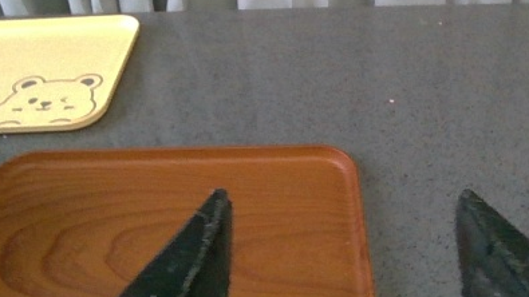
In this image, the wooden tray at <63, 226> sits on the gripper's left.
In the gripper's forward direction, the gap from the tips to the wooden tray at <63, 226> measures 221 millimeters.
